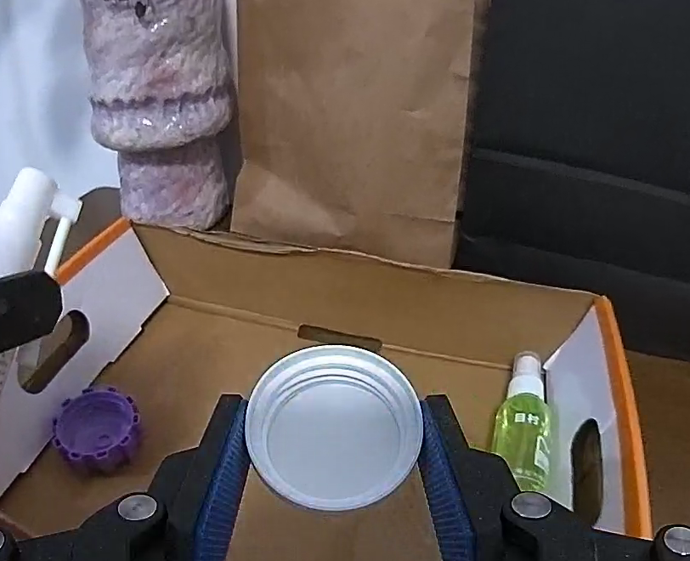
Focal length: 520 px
Q: The point at column 71, row 308 or the point at column 37, row 245: which one is nearer the camera? Answer in a sentence.
A: I'd say the point at column 37, row 245.
Q: How far do you reckon the point at column 37, row 245 is from the point at column 71, row 308, in mm? Tell me briefly.
A: Straight line: 180 millimetres.
Q: Looking at this photo, what's the depth of the point at column 580, row 248, in mm? Tell me briefly.
A: Roughly 334 millimetres.
